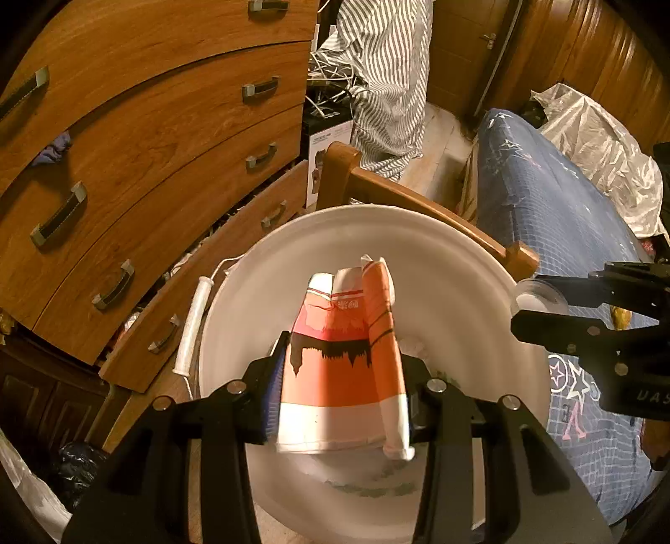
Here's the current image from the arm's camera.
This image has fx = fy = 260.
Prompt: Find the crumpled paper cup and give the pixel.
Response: (x=348, y=368)

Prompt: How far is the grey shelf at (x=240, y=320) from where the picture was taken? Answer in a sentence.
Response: There isn't a grey shelf in this view.

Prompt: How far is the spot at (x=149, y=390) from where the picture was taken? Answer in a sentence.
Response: It's about 49.4 centimetres away.

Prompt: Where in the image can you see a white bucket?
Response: (x=461, y=268)

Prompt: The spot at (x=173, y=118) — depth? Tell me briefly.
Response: Somewhere near 27.1 centimetres.

